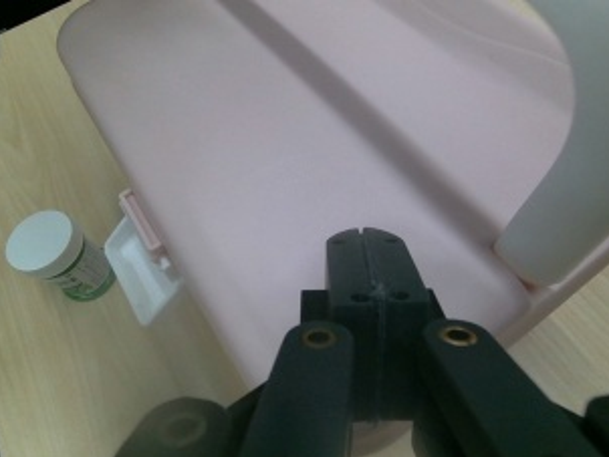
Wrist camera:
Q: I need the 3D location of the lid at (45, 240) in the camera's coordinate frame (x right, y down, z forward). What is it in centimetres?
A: (-16.3, 0.0, 25.6)
